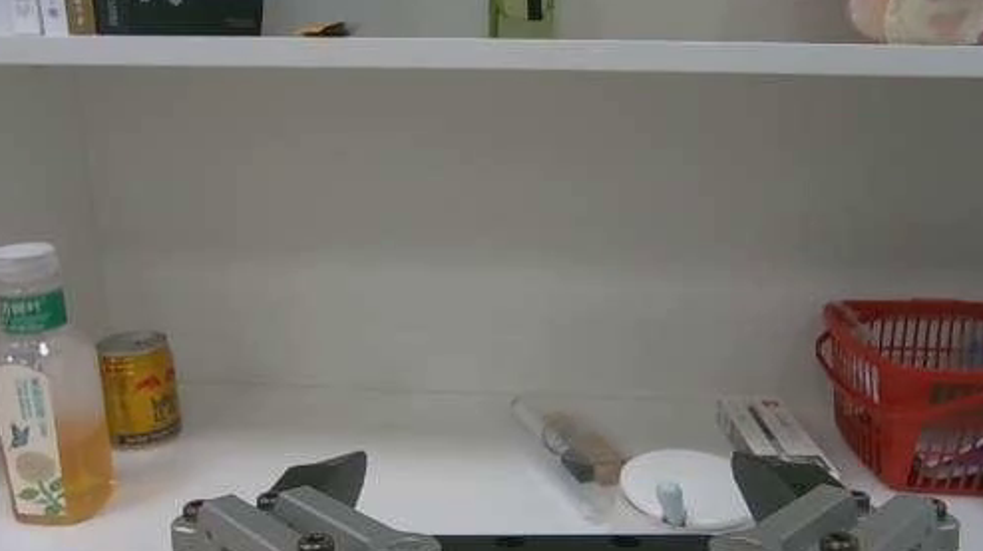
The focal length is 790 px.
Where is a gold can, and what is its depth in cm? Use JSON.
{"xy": [138, 367], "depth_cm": 66.6}
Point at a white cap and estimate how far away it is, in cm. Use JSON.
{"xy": [18, 261], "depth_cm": 53.0}
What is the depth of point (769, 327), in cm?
77.3
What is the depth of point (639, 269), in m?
0.763
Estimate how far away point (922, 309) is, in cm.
74.4
